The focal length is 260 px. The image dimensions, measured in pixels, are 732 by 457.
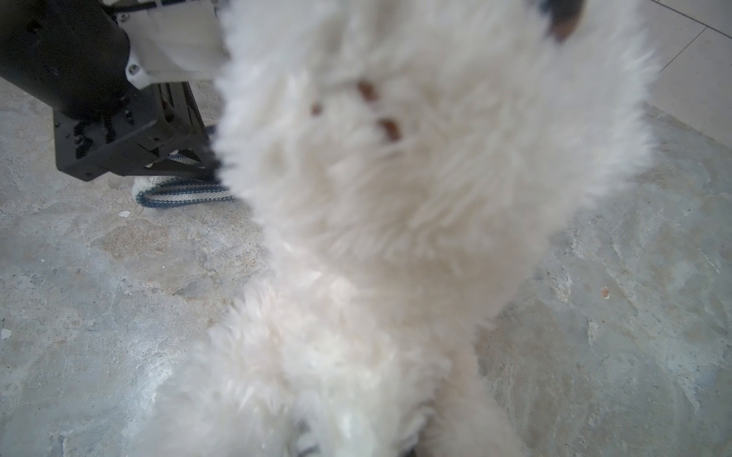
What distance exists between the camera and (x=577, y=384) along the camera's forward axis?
0.662 feet

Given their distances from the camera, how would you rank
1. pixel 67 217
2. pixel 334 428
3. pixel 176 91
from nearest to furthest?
pixel 334 428 → pixel 176 91 → pixel 67 217

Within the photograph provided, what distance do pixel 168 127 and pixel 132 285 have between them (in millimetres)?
137

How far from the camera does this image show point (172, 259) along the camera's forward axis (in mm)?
224

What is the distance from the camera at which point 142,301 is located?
0.208m

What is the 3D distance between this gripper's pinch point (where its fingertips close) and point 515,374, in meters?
0.174

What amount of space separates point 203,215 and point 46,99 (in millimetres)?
119

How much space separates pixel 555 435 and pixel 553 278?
0.388ft

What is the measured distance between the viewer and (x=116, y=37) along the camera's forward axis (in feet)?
0.448

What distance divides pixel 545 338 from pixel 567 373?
0.088 feet

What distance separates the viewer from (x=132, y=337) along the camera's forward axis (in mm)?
198

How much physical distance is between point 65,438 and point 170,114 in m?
0.212

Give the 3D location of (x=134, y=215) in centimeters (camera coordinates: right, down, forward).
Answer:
(-20.2, -2.7, 23.9)

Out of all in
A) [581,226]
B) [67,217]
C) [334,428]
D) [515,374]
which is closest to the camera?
[334,428]

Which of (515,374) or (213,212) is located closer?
(515,374)

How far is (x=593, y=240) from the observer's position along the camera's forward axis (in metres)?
0.256

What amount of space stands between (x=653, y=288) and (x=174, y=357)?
0.419 meters

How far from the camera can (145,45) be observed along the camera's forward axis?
0.144 metres

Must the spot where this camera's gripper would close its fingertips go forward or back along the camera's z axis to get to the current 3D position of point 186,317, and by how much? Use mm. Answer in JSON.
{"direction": "forward", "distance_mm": 111}

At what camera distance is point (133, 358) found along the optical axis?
0.192m

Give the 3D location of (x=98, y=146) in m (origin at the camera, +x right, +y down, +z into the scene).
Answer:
(-0.141, -0.052, 0.143)

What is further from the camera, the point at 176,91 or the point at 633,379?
the point at 633,379

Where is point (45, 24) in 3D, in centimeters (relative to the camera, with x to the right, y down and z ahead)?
(-13.3, -9.1, 11.3)

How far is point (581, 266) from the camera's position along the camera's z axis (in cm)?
24.4

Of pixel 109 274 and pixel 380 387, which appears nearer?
pixel 380 387

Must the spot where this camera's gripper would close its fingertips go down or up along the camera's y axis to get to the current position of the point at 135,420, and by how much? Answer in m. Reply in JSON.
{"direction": "down", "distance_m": 0.062}

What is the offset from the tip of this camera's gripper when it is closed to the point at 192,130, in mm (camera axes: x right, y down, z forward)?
(-106, -123, 78)
